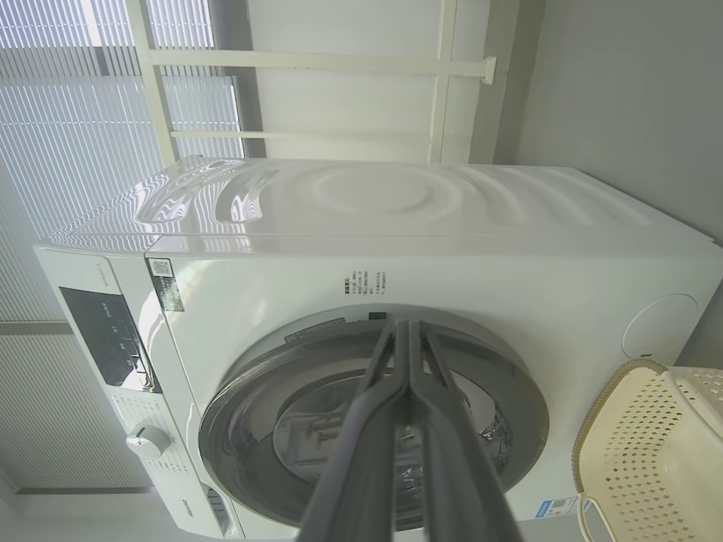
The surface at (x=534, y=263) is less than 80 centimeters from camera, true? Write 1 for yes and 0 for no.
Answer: 1
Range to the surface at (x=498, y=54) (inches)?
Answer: 43.8 inches.
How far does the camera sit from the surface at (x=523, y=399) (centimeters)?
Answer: 44.8 centimeters.
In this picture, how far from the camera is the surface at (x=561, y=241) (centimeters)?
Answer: 44.5 centimeters.
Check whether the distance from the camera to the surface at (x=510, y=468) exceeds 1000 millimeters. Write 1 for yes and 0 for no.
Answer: 0
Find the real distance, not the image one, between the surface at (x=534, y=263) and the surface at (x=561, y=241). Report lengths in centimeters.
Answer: 6.4 centimeters.
